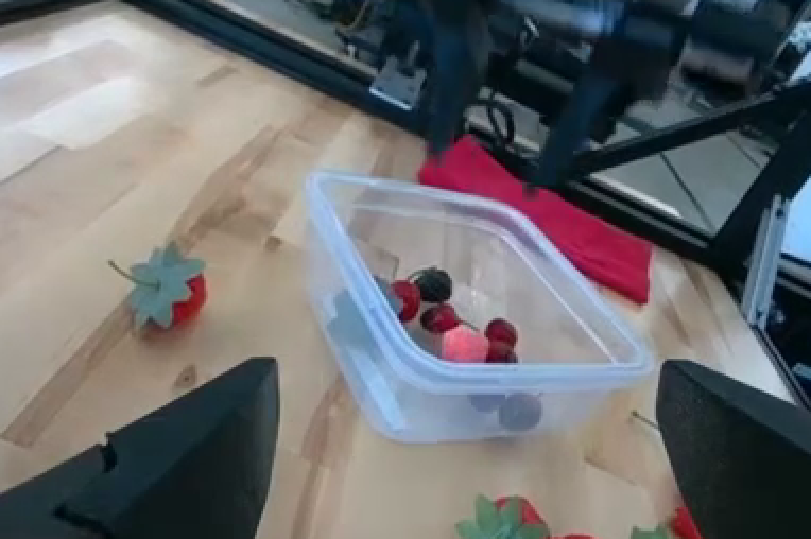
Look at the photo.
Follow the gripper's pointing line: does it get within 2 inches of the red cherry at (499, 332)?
No.
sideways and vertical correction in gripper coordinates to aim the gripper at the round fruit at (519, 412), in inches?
Right: 1.8 inches; down: 5.4 inches.
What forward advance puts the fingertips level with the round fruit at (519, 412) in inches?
8.3 inches.
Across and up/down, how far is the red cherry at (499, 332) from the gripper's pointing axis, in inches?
Right: 1.8 inches; down: 5.2 inches.
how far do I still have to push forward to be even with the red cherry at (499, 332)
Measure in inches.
11.8 inches.
